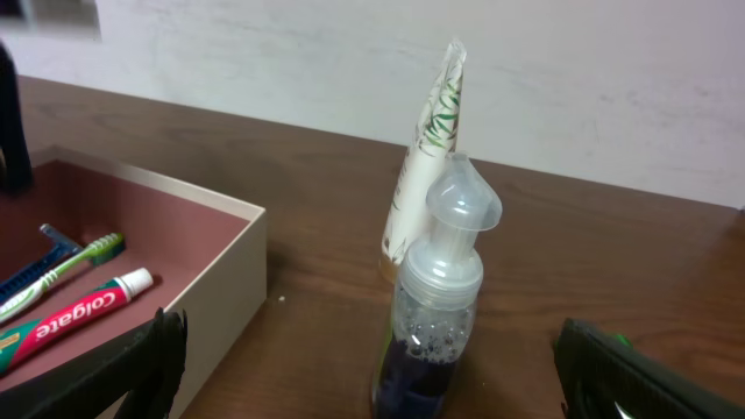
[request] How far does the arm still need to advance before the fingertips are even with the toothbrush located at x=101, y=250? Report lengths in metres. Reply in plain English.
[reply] The gripper's remaining advance to be level with the toothbrush located at x=101, y=250 is 0.187 meters.
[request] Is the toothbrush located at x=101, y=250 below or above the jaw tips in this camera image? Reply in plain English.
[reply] The toothbrush located at x=101, y=250 appears above the jaw tips in the camera image.
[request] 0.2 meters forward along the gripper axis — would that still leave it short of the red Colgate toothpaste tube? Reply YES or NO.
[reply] NO
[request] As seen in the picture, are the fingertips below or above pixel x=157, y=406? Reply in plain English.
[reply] The fingertips appear above pixel x=157, y=406 in the picture.
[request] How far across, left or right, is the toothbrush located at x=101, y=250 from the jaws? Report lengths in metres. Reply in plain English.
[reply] To line the gripper up with the toothbrush located at x=101, y=250, it needs to move 0.217 meters to the left.
